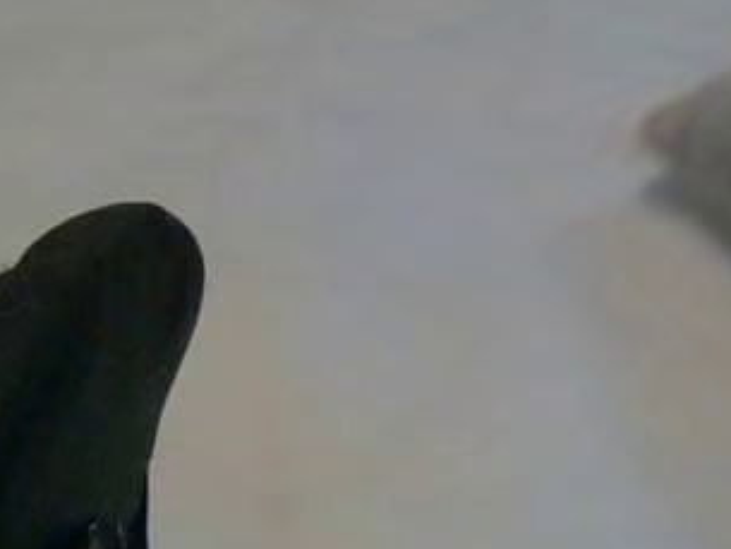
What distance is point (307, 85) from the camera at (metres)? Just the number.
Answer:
0.503
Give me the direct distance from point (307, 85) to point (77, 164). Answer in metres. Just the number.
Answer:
0.120
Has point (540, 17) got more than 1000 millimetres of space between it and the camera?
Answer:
No.
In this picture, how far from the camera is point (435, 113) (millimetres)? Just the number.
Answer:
468
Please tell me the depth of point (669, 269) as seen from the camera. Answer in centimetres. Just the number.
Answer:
37.5
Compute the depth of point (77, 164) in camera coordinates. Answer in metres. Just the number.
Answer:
0.490
